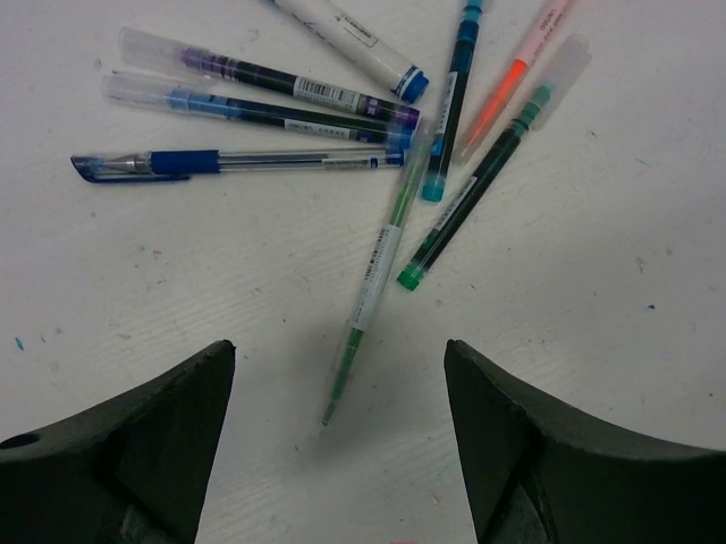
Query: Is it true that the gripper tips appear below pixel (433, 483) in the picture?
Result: no
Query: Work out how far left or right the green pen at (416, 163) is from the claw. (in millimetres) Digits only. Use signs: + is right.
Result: +30
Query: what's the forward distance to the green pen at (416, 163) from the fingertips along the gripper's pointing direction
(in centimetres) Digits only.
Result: 9.1
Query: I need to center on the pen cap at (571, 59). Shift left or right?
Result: right
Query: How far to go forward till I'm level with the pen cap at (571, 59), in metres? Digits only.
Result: 0.135
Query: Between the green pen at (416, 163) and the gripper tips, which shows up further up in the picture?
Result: the green pen at (416, 163)
